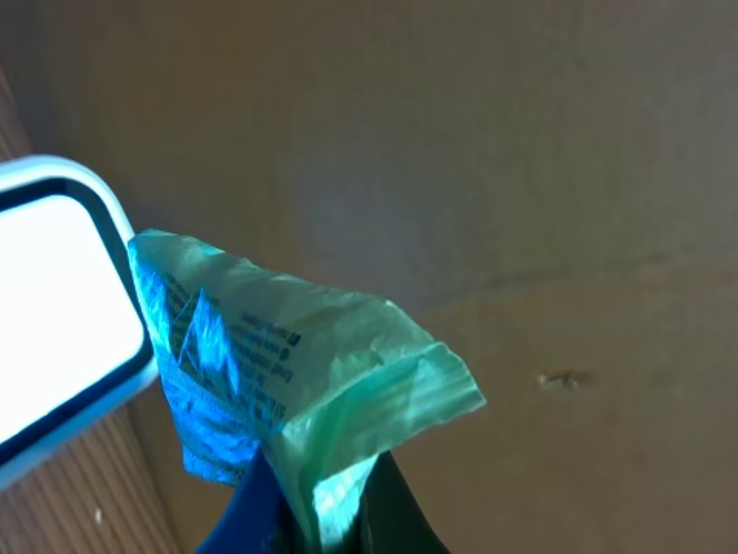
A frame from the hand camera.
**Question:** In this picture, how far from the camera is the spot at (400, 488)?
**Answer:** Seen from the camera, the spot at (400, 488) lies at a depth of 7.0 centimeters.

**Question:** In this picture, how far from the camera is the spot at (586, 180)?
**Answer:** Seen from the camera, the spot at (586, 180) lies at a depth of 19.0 centimeters.

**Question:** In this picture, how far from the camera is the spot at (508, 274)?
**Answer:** Seen from the camera, the spot at (508, 274) lies at a depth of 20.5 centimeters.

